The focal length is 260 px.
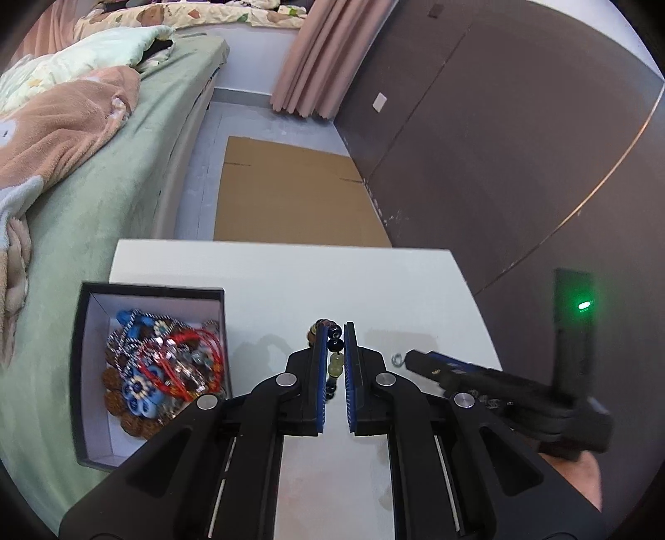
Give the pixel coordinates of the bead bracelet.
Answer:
(335, 359)

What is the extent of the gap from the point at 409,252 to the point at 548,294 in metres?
0.474

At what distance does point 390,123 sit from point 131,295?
48.26 inches

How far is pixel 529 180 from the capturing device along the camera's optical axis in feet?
1.705

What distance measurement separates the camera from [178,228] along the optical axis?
2.354 feet

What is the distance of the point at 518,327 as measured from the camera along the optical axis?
21.80 inches

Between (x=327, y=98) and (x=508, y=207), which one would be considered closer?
(x=508, y=207)

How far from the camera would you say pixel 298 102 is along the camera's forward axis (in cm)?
131.9

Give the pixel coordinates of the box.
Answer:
[85, 374]

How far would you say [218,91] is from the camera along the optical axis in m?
1.187

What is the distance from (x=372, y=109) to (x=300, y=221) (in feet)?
2.570

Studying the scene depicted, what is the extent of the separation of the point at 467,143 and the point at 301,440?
0.902 meters

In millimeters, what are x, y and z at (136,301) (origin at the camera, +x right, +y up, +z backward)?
(-133, -23, -134)

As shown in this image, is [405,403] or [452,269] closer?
[405,403]

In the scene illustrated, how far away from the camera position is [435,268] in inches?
13.61

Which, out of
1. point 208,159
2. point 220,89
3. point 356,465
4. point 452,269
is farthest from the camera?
point 220,89

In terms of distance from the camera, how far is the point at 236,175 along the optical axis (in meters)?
0.949

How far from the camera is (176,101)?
38.2 centimetres

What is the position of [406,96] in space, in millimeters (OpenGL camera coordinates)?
(333, 776, -938)
